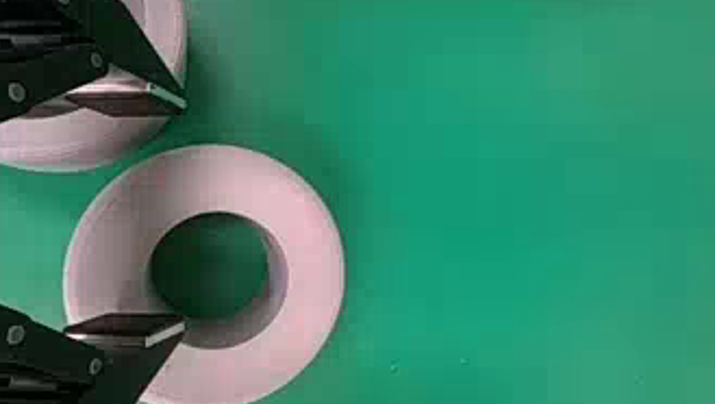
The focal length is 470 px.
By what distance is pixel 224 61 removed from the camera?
0.23m

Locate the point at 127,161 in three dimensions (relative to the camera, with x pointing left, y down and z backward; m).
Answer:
(0.099, -0.017, -0.207)

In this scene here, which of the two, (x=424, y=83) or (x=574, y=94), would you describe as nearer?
(x=424, y=83)

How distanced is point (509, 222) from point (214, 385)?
0.613ft

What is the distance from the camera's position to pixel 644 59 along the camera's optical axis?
12.50 inches

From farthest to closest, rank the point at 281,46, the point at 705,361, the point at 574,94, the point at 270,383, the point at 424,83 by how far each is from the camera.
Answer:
1. the point at 705,361
2. the point at 574,94
3. the point at 424,83
4. the point at 281,46
5. the point at 270,383

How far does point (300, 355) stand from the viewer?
0.18 meters

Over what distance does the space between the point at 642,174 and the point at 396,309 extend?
203 millimetres

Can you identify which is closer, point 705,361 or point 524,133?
point 524,133

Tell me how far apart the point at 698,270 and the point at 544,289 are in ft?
0.48

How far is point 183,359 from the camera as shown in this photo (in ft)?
0.52

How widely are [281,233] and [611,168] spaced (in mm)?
239

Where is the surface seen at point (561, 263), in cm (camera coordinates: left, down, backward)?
(-13.0, 3.9, -28.9)

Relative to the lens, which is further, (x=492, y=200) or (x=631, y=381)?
(x=631, y=381)

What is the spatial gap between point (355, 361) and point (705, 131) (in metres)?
0.31

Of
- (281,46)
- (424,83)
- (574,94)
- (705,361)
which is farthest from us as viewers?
(705,361)

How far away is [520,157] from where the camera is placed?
0.921 ft

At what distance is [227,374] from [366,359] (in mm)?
92

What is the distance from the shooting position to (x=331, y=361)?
238 mm

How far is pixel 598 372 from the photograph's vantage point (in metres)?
0.30

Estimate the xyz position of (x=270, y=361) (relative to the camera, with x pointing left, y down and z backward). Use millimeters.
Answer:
(32, 60, -177)

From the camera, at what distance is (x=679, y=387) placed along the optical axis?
32.3 cm

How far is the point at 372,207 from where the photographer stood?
0.25 metres
